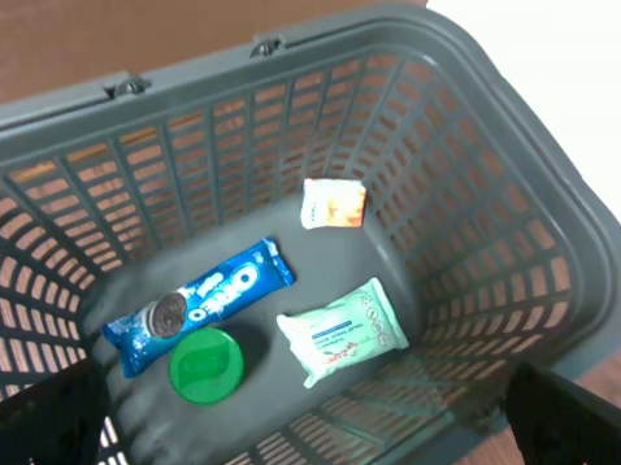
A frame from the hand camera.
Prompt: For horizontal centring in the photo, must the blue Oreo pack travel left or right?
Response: Right.

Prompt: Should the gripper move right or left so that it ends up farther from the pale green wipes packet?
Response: Left.

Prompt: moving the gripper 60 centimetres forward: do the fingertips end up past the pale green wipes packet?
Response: Yes.

